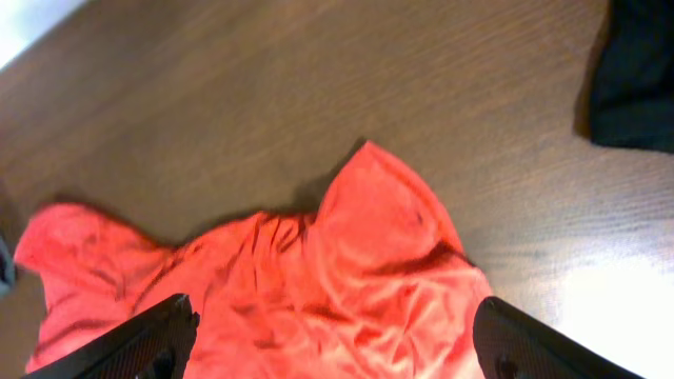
lateral delta fingertips to the black garment at 633,85
Answer:
Right 22.3cm.
What's the distance between the gripper's fingertips and the fabric at 335,293?
Answer:
22.8cm.
After going 13cm forward, am I still short of the black garment at 633,85? Reply YES or NO.
Answer:
YES.
Homework: in the wrist camera image, how far above or below the gripper axis is the black garment at 633,85?
Answer:
Up 3.6cm.
